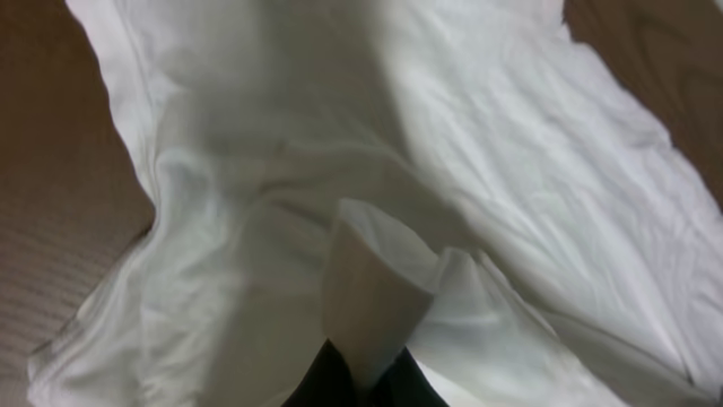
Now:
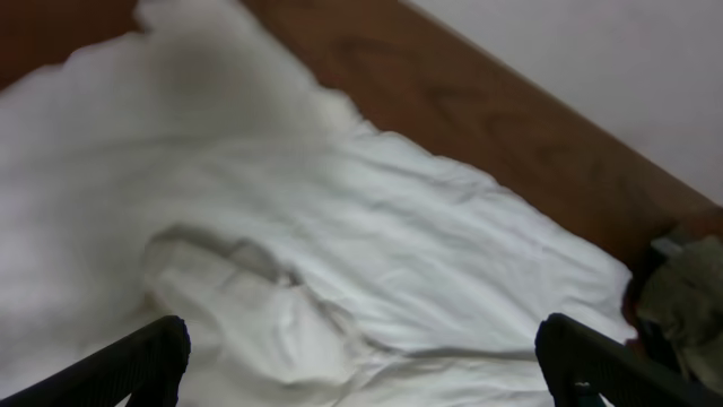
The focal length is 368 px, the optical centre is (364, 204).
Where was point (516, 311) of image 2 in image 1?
[649, 284]
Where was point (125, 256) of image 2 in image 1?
[323, 77]
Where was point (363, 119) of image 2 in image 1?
[563, 20]
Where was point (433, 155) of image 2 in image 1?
[620, 87]
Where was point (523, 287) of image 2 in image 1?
[661, 263]
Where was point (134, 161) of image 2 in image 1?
out of view
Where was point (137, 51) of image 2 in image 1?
out of view
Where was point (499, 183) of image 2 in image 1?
[673, 143]
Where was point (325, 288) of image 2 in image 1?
[481, 183]
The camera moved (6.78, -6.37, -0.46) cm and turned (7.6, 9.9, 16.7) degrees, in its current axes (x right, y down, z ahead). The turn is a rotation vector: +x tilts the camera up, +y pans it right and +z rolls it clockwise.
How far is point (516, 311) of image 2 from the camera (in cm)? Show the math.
Same point in image 1: (649, 284)
Lens distortion: small
With the camera's turn undone = (649, 284) rotated by (-7.6, -9.9, -16.7) degrees = (580, 254)
Disparity in x = 580 - 516 = 64 px
Pixels from centre = 580 - 364 = 216 px
Depth = (focal length * move right - pixels from centre * move ahead) / disparity = (368 * 6.78 - 216 * (-0.46)) / 64 = (2495.04 - (-99.36)) / 64 = 2594.4 / 64 = 40.5 cm
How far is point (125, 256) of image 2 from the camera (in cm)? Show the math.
Same point in image 1: (323, 77)
Lens distortion: small
With the camera's turn undone = (323, 77) rotated by (-7.6, -9.9, -16.7) degrees = (231, 151)
Disparity in x = 231 - 125 = 106 px
Pixels from centre = 231 - 364 = -133 px
Depth = (focal length * move right - pixels from centre * move ahead) / disparity = (368 * 6.78 - (-133) * (-0.46)) / 106 = (2495.04 - 61.18) / 106 = 2433.86 / 106 = 23.0 cm
